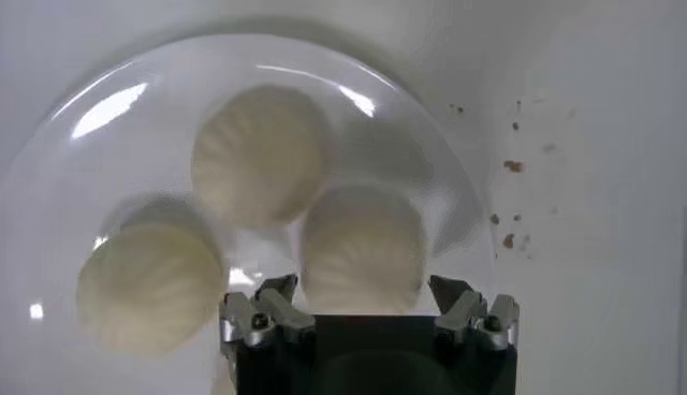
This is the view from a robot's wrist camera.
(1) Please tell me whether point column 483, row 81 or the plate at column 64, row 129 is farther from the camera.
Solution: Point column 483, row 81
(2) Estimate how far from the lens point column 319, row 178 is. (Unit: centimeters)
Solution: 22.3 centimeters
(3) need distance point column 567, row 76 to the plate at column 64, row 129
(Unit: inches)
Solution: 13.4 inches
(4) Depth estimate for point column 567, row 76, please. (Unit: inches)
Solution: 10.3 inches
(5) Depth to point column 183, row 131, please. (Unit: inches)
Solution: 8.8 inches
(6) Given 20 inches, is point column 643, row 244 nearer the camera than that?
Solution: Yes
